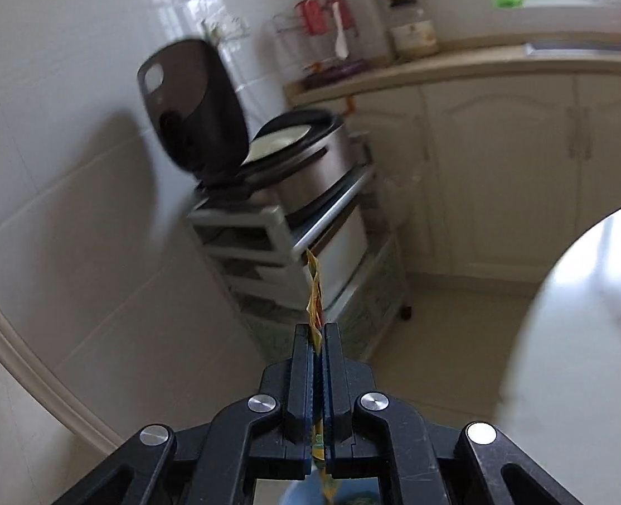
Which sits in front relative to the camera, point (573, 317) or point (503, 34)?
Point (573, 317).
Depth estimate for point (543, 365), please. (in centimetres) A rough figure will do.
Approximately 17 centimetres.
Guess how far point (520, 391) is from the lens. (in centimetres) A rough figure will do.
Approximately 17 centimetres.
